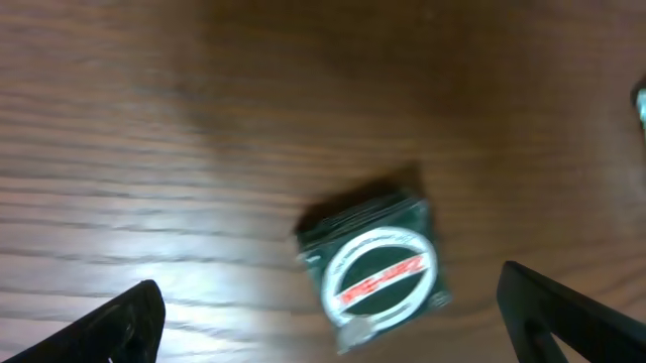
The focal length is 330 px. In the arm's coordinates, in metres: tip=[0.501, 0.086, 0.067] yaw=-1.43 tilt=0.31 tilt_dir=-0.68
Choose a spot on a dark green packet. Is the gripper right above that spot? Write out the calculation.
Dark green packet: pixel (375, 266)
Going straight down, the gripper lands at: (287, 219)
Gap right in the picture ≈ 0.039 m
Gap up in the picture ≈ -0.019 m
Picture right, in the arm's axes = (cos(yaw), sin(yaw)) = (cos(-1.43), sin(-1.43)) = (0.140, -0.990)
Picture up, in the arm's axes = (-sin(yaw), cos(yaw)) = (0.990, 0.140)
Move = gap right × picture right + gap up × picture up = 0.039 × (0.140, -0.990) + (-0.019) × (0.990, 0.140) = (-0.013, -0.041) m
Target = tip + move = (0.501, 0.086) + (-0.013, -0.041) = (0.488, 0.045) m
Distance to move = √((-0.013)² + (-0.041)²) = 0.043 m
Lined up (within 0.02 m)? 0.043 ≥ 0.02, so no
